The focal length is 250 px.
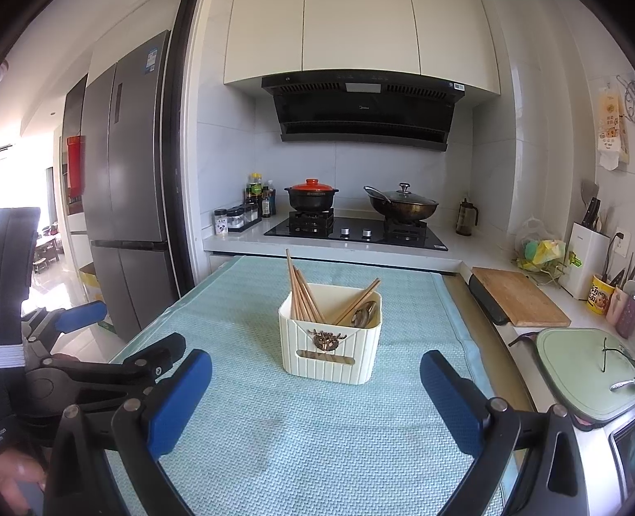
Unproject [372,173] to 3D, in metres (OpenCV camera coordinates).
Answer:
(0.301, -0.468, 1.313)

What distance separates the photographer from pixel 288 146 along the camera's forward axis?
1346 mm

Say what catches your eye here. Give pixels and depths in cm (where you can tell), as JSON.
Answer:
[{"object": "wooden cutting board", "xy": [518, 297], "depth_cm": 50.5}, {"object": "red-lidded pot", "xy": [311, 195], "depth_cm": 108.3}, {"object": "cream ribbed utensil holder", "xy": [330, 345], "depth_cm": 36.8}, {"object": "wok", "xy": [403, 205], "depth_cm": 95.8}, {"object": "metal spoon", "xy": [363, 314], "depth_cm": 44.1}, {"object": "green board", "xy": [585, 371]}]

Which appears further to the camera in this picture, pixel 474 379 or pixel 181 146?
pixel 181 146

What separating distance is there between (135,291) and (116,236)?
32.8 centimetres

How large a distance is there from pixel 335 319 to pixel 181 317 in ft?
1.279

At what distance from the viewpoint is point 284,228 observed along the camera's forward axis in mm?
1123

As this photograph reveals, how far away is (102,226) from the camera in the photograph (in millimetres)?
1056

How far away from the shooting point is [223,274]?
0.800 meters

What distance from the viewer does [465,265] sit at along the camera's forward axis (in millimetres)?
768

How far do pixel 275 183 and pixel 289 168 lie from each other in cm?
12.4

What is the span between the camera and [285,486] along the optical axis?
217 millimetres

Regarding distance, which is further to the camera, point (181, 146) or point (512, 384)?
point (181, 146)

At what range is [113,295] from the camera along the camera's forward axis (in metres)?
1.222

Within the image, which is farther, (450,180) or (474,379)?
(450,180)

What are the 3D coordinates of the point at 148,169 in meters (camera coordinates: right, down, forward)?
(-0.728, -0.397, 0.868)

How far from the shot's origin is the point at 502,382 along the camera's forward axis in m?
0.354

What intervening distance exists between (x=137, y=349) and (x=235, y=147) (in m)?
1.056
